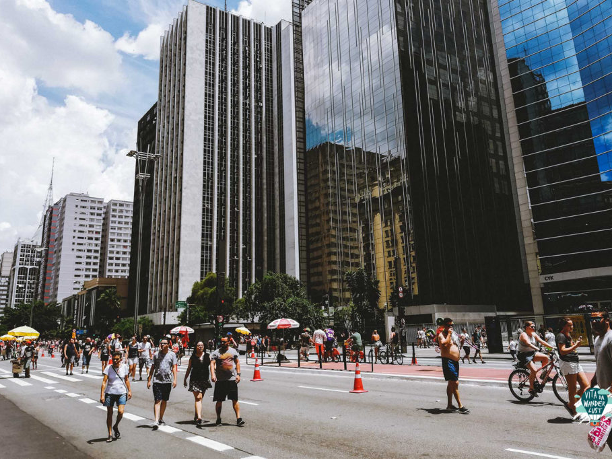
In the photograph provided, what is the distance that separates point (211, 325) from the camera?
178 ft

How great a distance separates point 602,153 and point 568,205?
815 centimetres

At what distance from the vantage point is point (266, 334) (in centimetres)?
5929

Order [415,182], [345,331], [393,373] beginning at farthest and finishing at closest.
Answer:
[415,182]
[345,331]
[393,373]

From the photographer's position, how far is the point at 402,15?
74997 millimetres

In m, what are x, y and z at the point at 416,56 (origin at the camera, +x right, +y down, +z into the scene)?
(18.43, -28.78, 73.85)

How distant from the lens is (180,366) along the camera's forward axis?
1096 inches

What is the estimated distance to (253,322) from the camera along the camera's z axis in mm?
61496

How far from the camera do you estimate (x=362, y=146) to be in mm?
77575

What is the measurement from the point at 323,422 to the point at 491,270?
72.2 meters

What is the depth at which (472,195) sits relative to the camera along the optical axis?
246 ft

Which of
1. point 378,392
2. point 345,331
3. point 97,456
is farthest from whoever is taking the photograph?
point 345,331

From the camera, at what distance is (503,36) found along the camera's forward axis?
237 feet

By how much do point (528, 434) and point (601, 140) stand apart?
2595 inches

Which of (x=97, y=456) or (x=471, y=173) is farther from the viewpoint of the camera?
(x=471, y=173)

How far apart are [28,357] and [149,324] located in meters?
58.2

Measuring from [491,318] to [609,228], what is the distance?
139 ft

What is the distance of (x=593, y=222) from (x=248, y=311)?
48.9 metres

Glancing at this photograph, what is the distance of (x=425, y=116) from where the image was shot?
71652mm

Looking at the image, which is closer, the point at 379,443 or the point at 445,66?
the point at 379,443

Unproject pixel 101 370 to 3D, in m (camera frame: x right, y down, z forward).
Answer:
(-13.03, 8.99, 28.48)

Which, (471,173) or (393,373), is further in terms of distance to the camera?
(471,173)

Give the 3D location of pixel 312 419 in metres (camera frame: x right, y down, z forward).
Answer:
(0.15, 4.01, 9.37)
